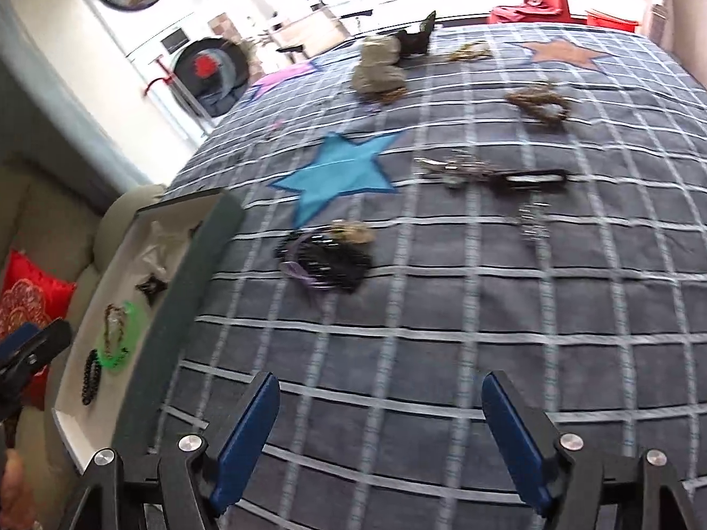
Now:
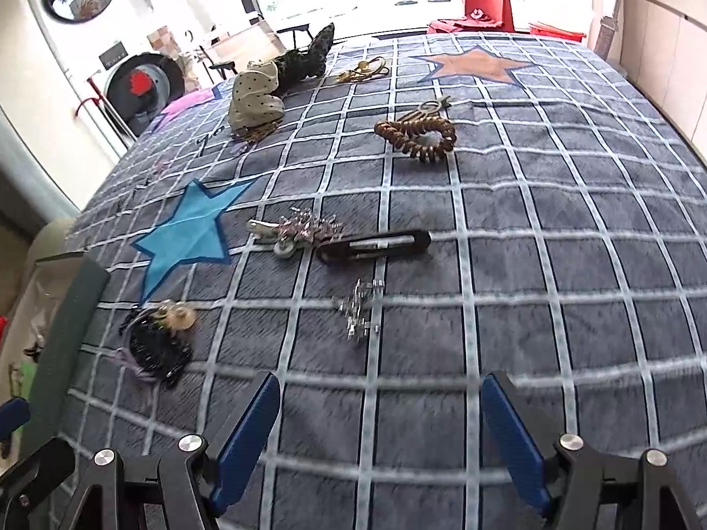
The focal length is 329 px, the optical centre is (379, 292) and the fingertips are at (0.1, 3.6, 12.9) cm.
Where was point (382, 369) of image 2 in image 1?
[552, 263]
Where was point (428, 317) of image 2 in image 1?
[577, 230]
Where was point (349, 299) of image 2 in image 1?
[518, 216]
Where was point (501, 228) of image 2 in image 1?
[613, 175]
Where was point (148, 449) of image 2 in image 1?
[322, 352]
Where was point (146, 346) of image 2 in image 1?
[317, 260]
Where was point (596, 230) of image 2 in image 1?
[676, 183]
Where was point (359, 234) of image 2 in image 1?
[516, 172]
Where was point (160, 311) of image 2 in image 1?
[334, 228]
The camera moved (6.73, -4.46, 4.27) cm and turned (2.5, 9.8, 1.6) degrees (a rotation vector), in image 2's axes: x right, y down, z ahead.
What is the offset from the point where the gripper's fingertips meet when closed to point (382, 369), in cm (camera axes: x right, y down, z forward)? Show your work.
Match in image 1: (552, 263)
Lens distortion: too large to triangulate
Depth by eye ≈ 14.0 cm
Right of the camera = (x - centre x) * depth / focal length = (382 - 379) * 14.0 / 329 = 0.1 cm
Down from the camera = (y - centre y) * depth / focal length = (369 - 292) * 14.0 / 329 = 3.3 cm
From the fingertips = (right, down, depth) - fingertips = (0.1, 3.3, 14.0) - (0.1, 3.6, 12.9) = (0.0, -0.3, 1.1) cm
Between the fingers? maybe
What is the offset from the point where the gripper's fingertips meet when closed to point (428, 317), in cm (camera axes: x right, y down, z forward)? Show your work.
Match in image 1: (577, 230)
Lens distortion: too large to triangulate
Depth by eye ≈ 14.9 cm
Right of the camera = (x - centre x) * depth / focal length = (428 - 379) * 14.9 / 329 = 2.2 cm
Down from the camera = (y - centre y) * depth / focal length = (317 - 292) * 14.9 / 329 = 1.1 cm
From the fingertips = (right, down, depth) - fingertips = (2.2, 1.1, 14.9) - (0.1, 3.6, 12.9) = (2.1, -2.5, 2.0) cm
Between the fingers? no
